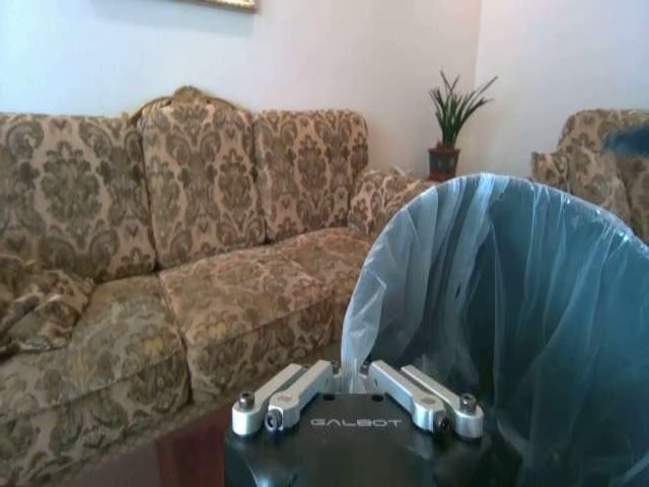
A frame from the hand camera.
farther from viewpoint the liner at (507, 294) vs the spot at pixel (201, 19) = the spot at pixel (201, 19)
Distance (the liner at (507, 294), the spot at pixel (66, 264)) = 155 cm
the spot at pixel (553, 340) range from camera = 26 cm
